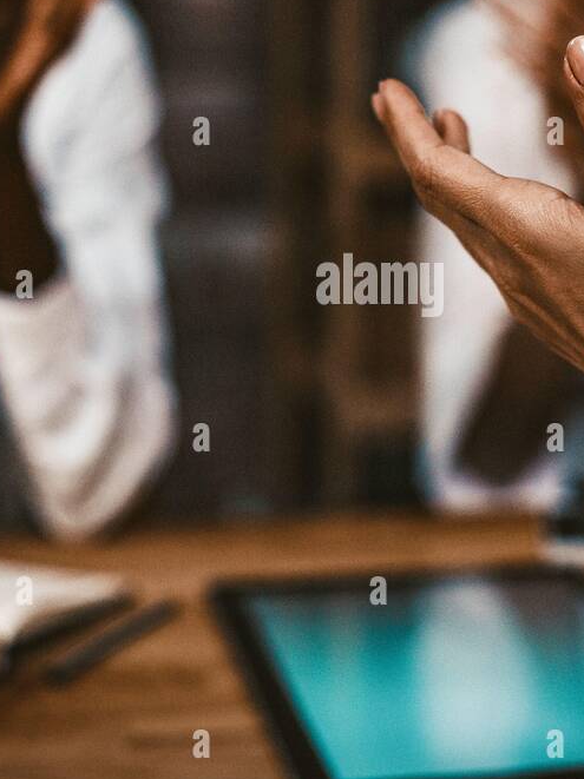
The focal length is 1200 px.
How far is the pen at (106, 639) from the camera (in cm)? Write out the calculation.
Opposite edges: (45, 681), (179, 602)
True span across the line of sight ≈ 10.9 cm
Span in the image = sqrt((179 - 45)^2 + (681 - 602)^2) = 156 px
Depth = focal length * true span / span in the image = 1200 * 10.9 / 156 = 83.8 cm
